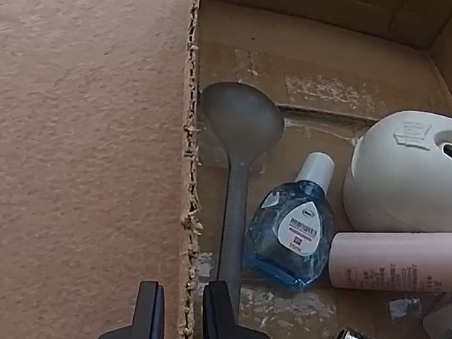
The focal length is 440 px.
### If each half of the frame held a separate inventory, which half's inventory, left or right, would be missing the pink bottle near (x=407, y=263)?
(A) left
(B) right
A

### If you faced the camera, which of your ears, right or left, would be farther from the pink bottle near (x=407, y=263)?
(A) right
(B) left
A

